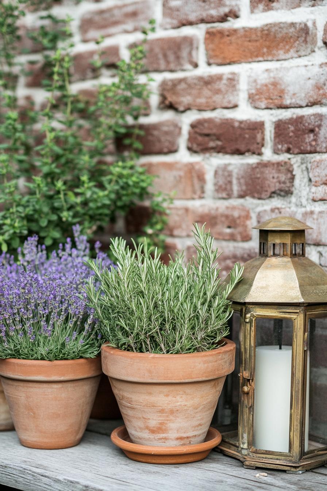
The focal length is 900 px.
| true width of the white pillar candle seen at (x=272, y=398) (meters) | 0.05 |
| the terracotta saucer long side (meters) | 0.16 |
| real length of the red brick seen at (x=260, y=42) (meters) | 0.20 |
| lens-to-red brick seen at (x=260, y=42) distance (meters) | 1.63 |
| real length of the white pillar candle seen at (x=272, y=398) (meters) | 0.16 |
